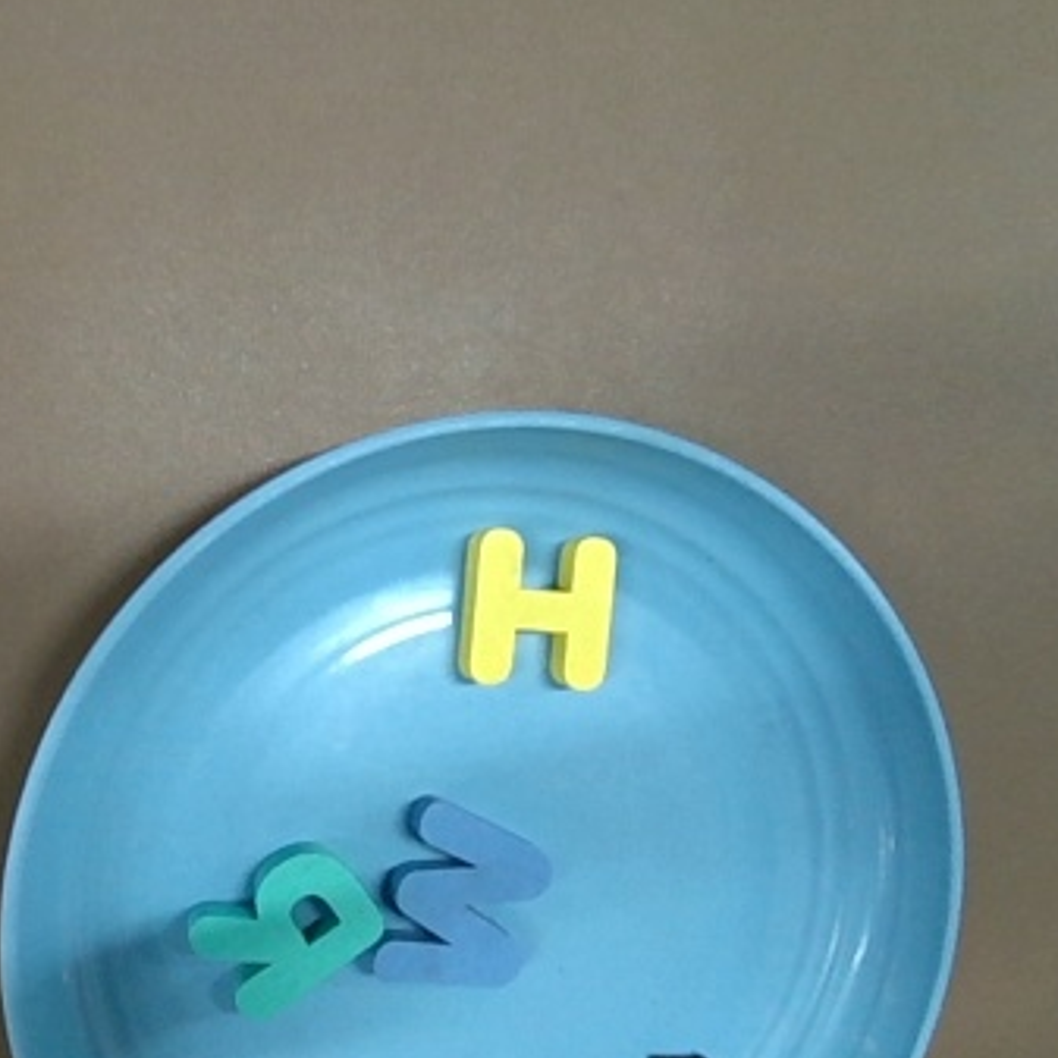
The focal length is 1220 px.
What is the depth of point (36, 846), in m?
0.216
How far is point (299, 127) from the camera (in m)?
0.238
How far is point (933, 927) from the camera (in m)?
0.259
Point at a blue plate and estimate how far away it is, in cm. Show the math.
Pixel: (871, 692)
Edge pixels: (1, 896), (962, 896)
Size in pixels = 962 - 1 = 961 px
True size ≈ 19.6 cm
Depth = focal length * true size / size in pixels = 1220 * 19.6 / 961 = 24.9 cm
